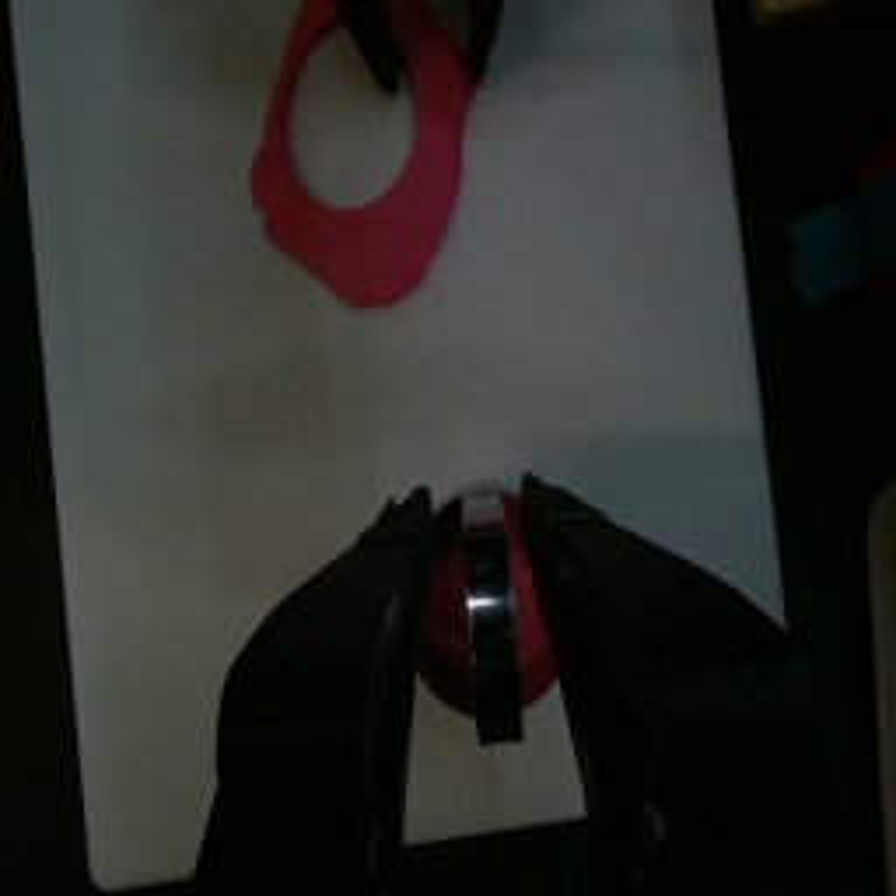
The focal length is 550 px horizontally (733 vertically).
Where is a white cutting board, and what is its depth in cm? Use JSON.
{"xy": [225, 428], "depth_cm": 18.5}
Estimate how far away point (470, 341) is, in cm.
18.2
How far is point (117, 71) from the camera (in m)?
0.18
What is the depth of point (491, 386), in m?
0.18
